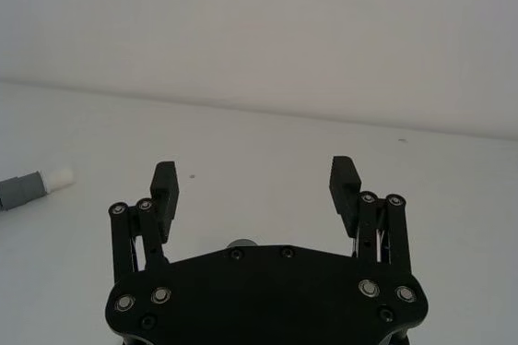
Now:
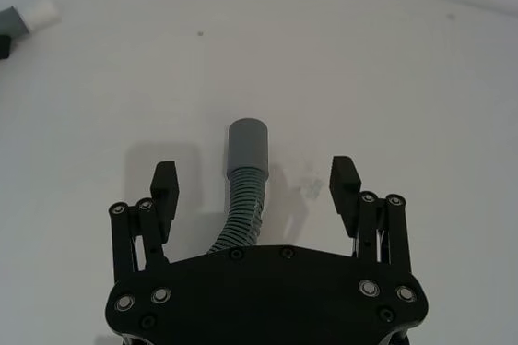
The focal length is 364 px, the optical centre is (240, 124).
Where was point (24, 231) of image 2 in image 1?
out of view
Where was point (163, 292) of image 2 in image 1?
on the gripper
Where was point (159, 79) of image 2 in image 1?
hidden
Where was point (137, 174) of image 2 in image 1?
hidden
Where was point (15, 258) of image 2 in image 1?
out of view
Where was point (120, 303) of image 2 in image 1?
on the gripper
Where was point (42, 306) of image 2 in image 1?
out of view
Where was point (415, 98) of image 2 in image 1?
hidden
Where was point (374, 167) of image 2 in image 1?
hidden
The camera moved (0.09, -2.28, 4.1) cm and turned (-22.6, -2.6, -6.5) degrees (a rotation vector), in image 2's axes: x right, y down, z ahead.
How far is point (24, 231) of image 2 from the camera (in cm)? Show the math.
Same point in image 1: out of view, so can't triangulate
Depth ≈ 20.6 cm
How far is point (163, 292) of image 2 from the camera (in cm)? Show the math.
Same point in image 1: it moves with the camera, so can't triangulate
Depth ≈ 10.5 cm
